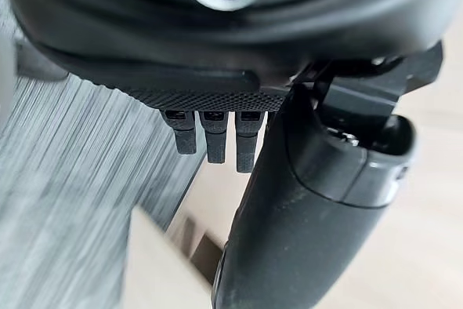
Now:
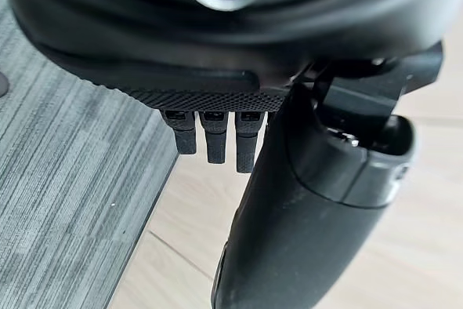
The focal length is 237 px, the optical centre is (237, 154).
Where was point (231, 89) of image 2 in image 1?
on the gripper
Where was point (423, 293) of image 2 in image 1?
[439, 297]
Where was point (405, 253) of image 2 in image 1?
[426, 259]
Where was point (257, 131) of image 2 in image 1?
on the gripper
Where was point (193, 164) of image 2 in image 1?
hidden
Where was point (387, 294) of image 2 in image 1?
[404, 294]
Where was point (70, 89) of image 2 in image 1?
hidden
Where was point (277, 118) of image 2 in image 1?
on the gripper
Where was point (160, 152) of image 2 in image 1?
hidden
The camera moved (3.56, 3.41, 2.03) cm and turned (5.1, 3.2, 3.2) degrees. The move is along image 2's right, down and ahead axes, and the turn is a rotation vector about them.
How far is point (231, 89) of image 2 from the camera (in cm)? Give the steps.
In image 1: it moves with the camera, so can't triangulate
Depth ~ 6.2 cm
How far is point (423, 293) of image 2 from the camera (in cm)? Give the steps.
In image 1: (439, 297)
Lens distortion: small
Corrected for the turn = (439, 297) rotated by (-5.1, -3.2, -3.2) degrees = (436, 308)
Shift in y = 308 - 293 = 15 px
Pixels from centre = 308 - 154 = 154 px
Depth = (focal length * move down - pixels from centre * move ahead) / shift = (237 * 3.41 - 154 * 2.03) / 15 = (808.17 - 312.62) / 15 = 495.55 / 15 = 33.0 cm
